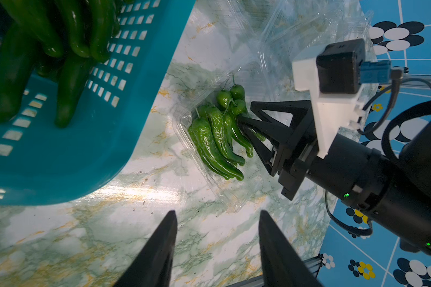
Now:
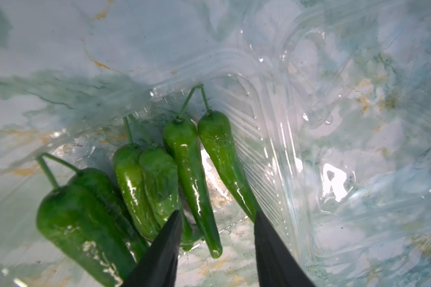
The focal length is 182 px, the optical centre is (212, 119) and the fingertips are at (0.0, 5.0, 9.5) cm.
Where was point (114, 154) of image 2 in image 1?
[197, 107]
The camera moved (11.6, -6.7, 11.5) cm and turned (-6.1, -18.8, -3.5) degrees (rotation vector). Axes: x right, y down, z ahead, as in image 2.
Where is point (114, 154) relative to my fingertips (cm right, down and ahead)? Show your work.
Same point in image 1: (197, 107)
Lens distortion: small
Corrected for the turn = (197, 107) rotated by (6.1, 18.8, 3.5) degrees = (259, 87)
Parallax in x = 259 - 114 = 145 px
Pixels from centre = 259 - 212 = 47 px
Depth = (focal length · move right - pixels from centre · move ahead) / parallax = (182 · 11.6 - 47 · 11.5) / 145 = (2111.2 - 540.5) / 145 = 1570.7 / 145 = 10.8 cm
Right of the camera = (x - centre x) · depth / focal length = (114 - 212) · 10.8 / 182 = -5.8 cm
Down from the camera = (y - centre y) · depth / focal length = (154 - 119) · 10.8 / 182 = 2.1 cm
Offset = (right, down, depth) - fingertips = (-5.8, 2.1, 10.8) - (0.0, 5.0, 9.5) = (-5.8, -2.9, 1.3) cm
If I closed now, would that point be between the fingertips? no
